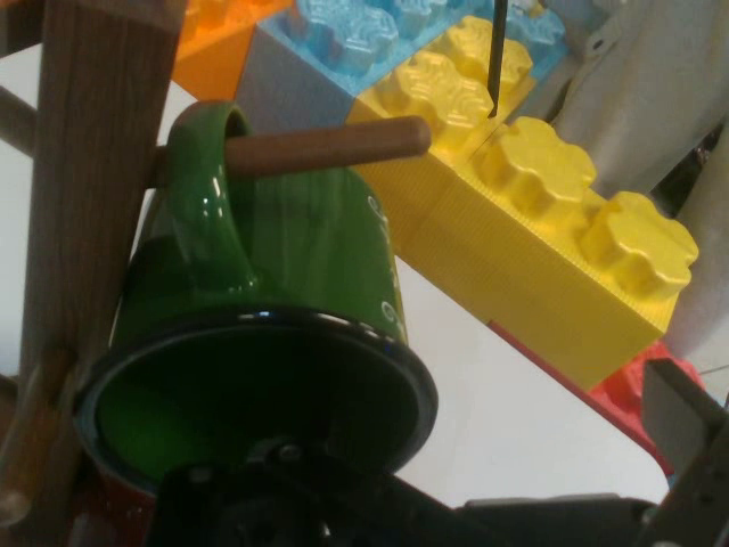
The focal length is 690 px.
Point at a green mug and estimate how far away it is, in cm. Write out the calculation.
Location: (254, 259)
Endpoints: (127, 277), (433, 383)
Span in the image = √((433 − 127)² + (383 − 277)²) = 324 px
Physical span ≈ 8.3 cm
Depth = focal length × physical span ÷ span in the image = 690 × 8.3 ÷ 324 = 17.7 cm
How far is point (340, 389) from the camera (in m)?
0.203
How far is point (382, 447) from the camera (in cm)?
19.7
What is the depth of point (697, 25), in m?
0.780
